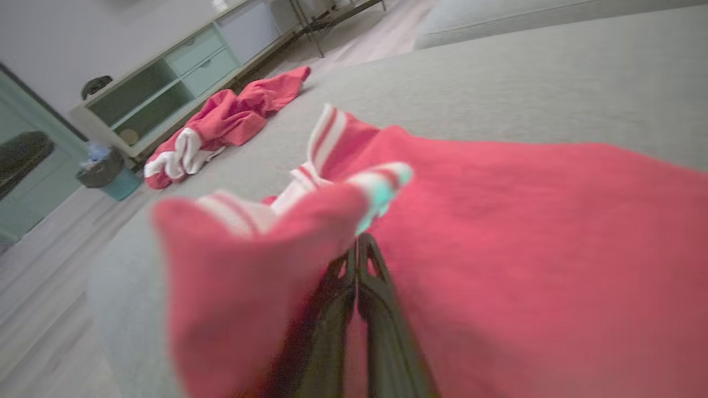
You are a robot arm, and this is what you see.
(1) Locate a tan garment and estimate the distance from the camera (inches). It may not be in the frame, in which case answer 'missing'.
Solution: missing
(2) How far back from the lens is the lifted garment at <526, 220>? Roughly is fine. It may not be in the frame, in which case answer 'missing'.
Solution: 3in
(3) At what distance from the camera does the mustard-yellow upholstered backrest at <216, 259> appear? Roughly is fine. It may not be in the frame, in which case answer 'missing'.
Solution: missing
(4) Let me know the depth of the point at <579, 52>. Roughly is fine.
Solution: 7in
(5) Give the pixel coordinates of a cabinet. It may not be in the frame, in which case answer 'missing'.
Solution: <166, 82>
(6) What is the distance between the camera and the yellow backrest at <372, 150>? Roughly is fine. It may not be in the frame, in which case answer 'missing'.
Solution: missing
